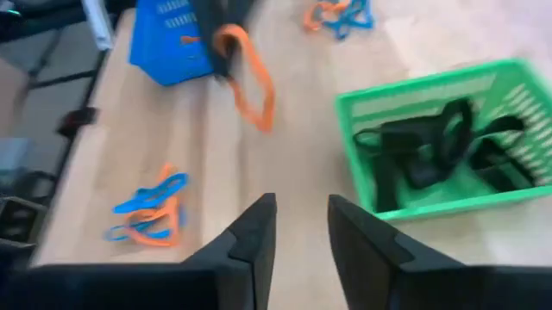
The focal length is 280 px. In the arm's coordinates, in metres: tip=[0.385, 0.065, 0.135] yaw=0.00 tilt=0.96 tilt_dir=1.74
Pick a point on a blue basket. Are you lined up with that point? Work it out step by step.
Blue basket: at (173, 60)
Where the gripper would land if lowered vertically: (332, 272)
Gap right in the image: about -0.163 m
Gap up in the image: about 0.241 m
Image right, in the arm's axes = (cos(yaw), sin(yaw)) = (cos(0.00), sin(0.00)) = (1.000, 0.000)
Image up, in the arm's axes = (-sin(yaw), cos(yaw)) = (0.000, 1.000)
Move = gap right * image right + gap up * image up = -0.163 * (1.000, 0.000) + 0.241 * (0.000, 1.000) = (-0.163, 0.241) m
Goal = tip + move = (0.385, 0.065) + (-0.163, 0.241) = (0.222, 0.306) m
Length of the move = sqrt((-0.163)^2 + 0.241^2) = 0.291 m
Lined up (within 0.02 m)? 0.291 >= 0.02, so no
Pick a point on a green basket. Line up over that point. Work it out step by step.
Green basket: at (501, 84)
Where the gripper would land if lowered vertically: (332, 272)
Gap right in the image: about 0.156 m
Gap up in the image: about 0.132 m
Image right, in the arm's axes = (cos(yaw), sin(yaw)) = (cos(0.00), sin(0.00)) = (1.000, 0.000)
Image up, in the arm's axes = (-sin(yaw), cos(yaw)) = (0.000, 1.000)
Move = gap right * image right + gap up * image up = 0.156 * (1.000, 0.000) + 0.132 * (0.000, 1.000) = (0.156, 0.132) m
Goal = tip + move = (0.385, 0.065) + (0.156, 0.132) = (0.541, 0.197) m
Length of the move = sqrt(0.156^2 + 0.132^2) = 0.204 m
Lined up before moving (within 0.02 m)? 0.204 >= 0.02, so no
